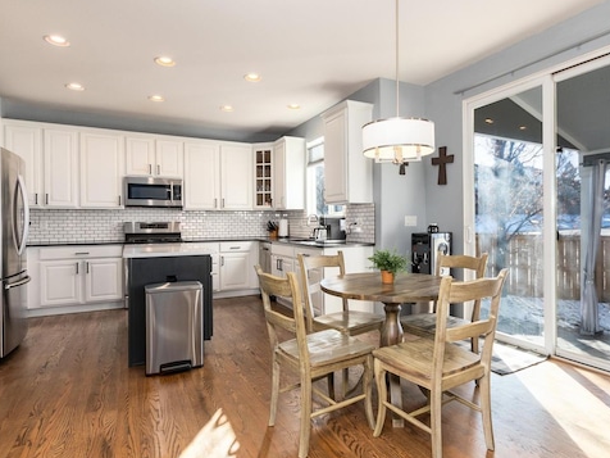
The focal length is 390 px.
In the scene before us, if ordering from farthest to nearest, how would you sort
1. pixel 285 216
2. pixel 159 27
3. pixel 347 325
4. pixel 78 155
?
pixel 285 216, pixel 78 155, pixel 159 27, pixel 347 325

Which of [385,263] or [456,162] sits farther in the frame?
[456,162]

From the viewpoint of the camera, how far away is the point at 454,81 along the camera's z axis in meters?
3.95

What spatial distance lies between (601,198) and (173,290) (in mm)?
3357

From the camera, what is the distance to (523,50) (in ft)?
10.6

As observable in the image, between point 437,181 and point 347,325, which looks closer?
point 347,325

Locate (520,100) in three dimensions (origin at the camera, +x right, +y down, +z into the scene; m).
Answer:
(1.96, -1.16, 3.39)

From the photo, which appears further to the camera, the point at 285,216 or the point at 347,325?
the point at 285,216

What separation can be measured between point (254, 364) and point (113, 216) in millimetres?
3841

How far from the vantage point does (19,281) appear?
381cm

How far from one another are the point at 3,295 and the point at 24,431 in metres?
1.57

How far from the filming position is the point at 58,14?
3.07m

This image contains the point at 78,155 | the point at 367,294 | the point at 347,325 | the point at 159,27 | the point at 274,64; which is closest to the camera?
the point at 367,294

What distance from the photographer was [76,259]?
5.31 m

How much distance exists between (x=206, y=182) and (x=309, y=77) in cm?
270

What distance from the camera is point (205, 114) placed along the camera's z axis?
5732mm

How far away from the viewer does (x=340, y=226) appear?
5.22 metres

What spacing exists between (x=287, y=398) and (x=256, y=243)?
150 inches

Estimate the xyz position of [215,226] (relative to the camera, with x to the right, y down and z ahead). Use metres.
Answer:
(-1.42, -0.04, 6.60)

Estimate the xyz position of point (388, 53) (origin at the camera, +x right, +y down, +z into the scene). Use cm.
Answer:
(77, -159, 353)

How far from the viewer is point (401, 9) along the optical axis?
2.81m

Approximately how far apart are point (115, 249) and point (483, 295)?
197 inches

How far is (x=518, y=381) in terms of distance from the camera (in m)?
2.65
